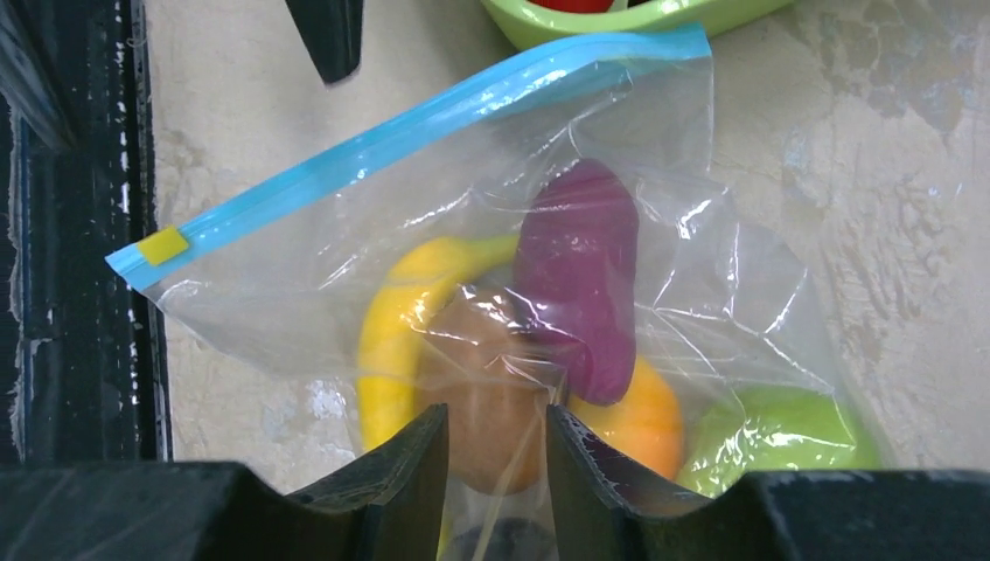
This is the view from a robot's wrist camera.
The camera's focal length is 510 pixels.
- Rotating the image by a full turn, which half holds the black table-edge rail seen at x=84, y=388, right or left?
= left
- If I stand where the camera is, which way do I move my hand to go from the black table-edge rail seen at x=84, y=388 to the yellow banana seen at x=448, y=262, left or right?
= right
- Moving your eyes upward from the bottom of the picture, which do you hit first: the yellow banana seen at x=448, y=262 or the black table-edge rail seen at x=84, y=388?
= the black table-edge rail
